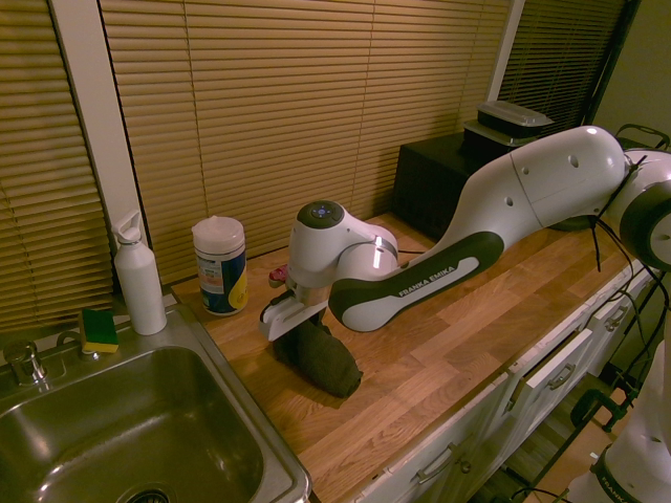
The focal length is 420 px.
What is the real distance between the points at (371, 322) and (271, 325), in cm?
20.3
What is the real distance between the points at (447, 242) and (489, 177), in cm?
9.9
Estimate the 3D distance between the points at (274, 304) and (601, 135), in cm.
51.4
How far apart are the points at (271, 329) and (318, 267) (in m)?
0.15
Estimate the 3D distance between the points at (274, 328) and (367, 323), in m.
0.20
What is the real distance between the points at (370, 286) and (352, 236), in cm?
9.6
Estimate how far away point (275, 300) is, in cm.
70.3
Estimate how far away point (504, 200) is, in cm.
52.2
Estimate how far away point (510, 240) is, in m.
0.54
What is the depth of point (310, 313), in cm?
79.2
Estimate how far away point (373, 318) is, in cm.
59.2
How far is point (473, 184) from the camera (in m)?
0.56
